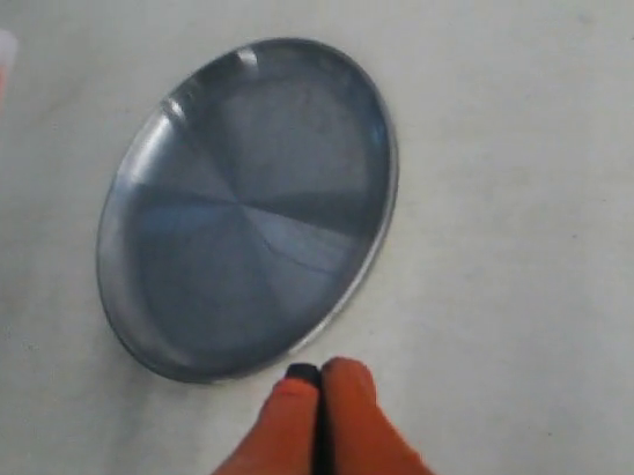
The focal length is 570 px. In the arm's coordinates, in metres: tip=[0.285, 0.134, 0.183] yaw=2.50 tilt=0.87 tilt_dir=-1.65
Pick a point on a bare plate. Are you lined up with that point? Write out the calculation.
Bare plate: at (244, 209)
Going straight down, the gripper lands at: (532, 440)
Offset right in the picture ≈ -0.190 m
Offset up in the picture ≈ 0.165 m
Picture right, in the arm's axes = (cos(yaw), sin(yaw)) = (cos(2.50), sin(2.50)) = (-0.801, 0.598)
Picture up, in the arm's axes = (-sin(yaw), cos(yaw)) = (-0.598, -0.801)
Move = offset right × picture right + offset up × picture up = -0.190 × (-0.801, 0.598) + 0.165 × (-0.598, -0.801) = (0.054, -0.246) m
New position = tip + move = (0.285, 0.134) + (0.054, -0.246) = (0.339, -0.112) m
Distance to move = √(0.054² + (-0.246)²) = 0.252 m
Lined up (within 0.02 m)? 0.252 ≥ 0.02, so no
